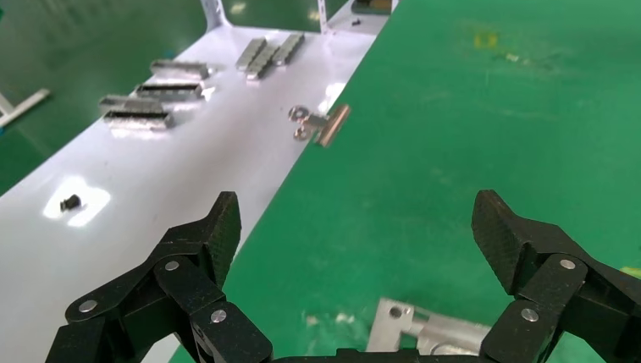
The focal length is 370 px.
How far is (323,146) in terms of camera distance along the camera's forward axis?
0.406 meters

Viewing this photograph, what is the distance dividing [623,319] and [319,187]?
0.942 ft

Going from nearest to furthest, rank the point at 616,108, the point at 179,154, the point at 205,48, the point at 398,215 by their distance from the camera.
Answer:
the point at 398,215, the point at 616,108, the point at 179,154, the point at 205,48

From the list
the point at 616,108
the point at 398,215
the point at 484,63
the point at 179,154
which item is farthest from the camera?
the point at 179,154

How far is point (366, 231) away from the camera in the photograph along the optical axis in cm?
32.7

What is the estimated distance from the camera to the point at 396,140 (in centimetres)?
40.1

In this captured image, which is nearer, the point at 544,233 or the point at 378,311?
the point at 544,233

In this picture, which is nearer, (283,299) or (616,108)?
(283,299)

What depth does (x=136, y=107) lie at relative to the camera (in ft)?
2.108

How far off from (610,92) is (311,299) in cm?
41.8

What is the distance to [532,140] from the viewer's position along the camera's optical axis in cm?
38.0

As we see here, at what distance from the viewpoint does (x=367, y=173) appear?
373 mm

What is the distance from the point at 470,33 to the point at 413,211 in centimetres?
34.8

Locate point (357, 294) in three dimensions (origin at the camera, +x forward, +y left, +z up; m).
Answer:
(0.289, -0.029, -0.089)

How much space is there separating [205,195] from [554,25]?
56.5 cm

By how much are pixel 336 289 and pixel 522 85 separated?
1.131ft

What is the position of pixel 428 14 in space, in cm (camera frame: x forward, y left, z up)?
(59.1, -17.5, 27.2)

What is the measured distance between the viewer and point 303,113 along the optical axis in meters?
0.413

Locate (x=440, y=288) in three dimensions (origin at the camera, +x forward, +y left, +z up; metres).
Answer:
(0.285, -0.094, -0.084)

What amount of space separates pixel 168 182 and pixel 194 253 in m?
0.465

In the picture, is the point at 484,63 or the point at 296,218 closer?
the point at 296,218

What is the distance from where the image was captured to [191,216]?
496 mm

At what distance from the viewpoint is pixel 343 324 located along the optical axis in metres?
0.275
